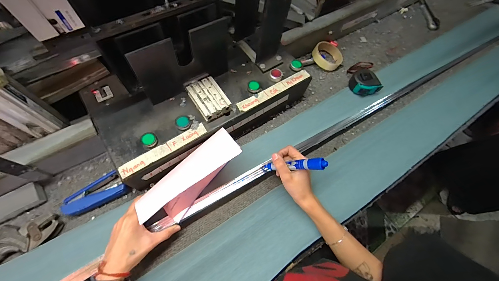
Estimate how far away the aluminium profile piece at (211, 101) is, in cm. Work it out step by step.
Edge pixels: (195, 81), (219, 116)
Real size across the view ≈ 8.7 cm
Apparent size = √((219 − 195)² + (116 − 81)²) = 42 px
Focal length ≈ 220 px
Depth = focal length × real size / apparent size = 220 × 8.7 / 42 = 45.6 cm
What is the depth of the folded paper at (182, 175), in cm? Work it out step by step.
Edge pixels: (137, 216), (233, 139)
Real size across the view ≈ 23.1 cm
Apparent size = √((233 − 137)² + (216 − 139)²) = 123 px
Depth = focal length × real size / apparent size = 220 × 23.1 / 123 = 41.3 cm
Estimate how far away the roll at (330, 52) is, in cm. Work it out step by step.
Edge pixels: (315, 46), (340, 65)
Real size across the view ≈ 8.8 cm
Apparent size = √((340 − 315)² + (65 − 46)²) = 31 px
Depth = focal length × real size / apparent size = 220 × 8.8 / 31 = 62.5 cm
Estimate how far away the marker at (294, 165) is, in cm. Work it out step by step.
Edge pixels: (263, 165), (328, 164)
Real size across the view ≈ 12.1 cm
Apparent size = √((328 − 263)² + (165 − 164)²) = 65 px
Depth = focal length × real size / apparent size = 220 × 12.1 / 65 = 41.0 cm
